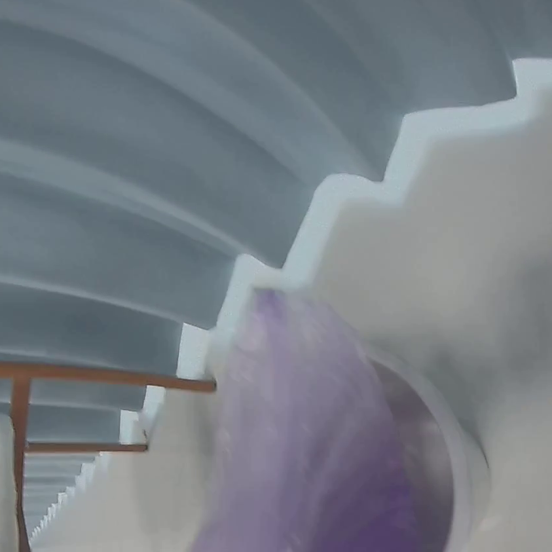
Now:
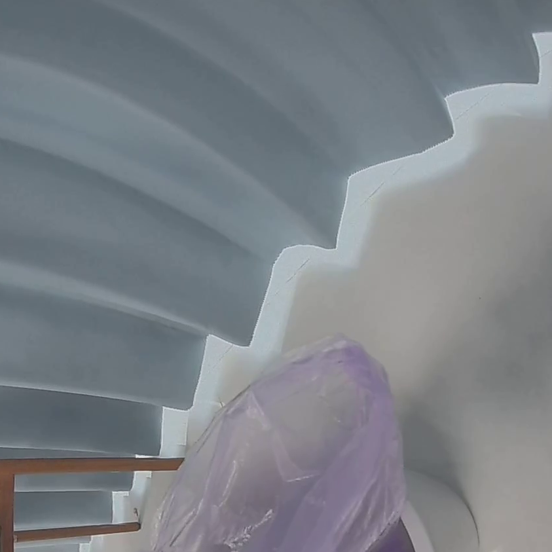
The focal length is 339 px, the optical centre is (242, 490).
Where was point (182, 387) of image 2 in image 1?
[207, 306]
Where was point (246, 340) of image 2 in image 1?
[279, 264]
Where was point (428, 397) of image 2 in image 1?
[458, 343]
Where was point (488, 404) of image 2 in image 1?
[516, 360]
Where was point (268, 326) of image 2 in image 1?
[303, 253]
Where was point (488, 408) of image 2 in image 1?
[515, 363]
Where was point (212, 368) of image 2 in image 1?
[239, 290]
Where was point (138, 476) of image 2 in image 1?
[151, 394]
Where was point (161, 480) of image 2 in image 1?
[175, 403]
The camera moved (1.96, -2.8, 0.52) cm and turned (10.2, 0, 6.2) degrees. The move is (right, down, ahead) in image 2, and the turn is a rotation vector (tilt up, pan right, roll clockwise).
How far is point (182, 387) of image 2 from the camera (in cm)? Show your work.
Match in image 1: (207, 306)
Lens distortion: too large to triangulate
Depth ≈ 66.1 cm
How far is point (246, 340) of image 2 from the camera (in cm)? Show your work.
Match in image 1: (279, 264)
Lens distortion: too large to triangulate
Depth ≈ 56.1 cm
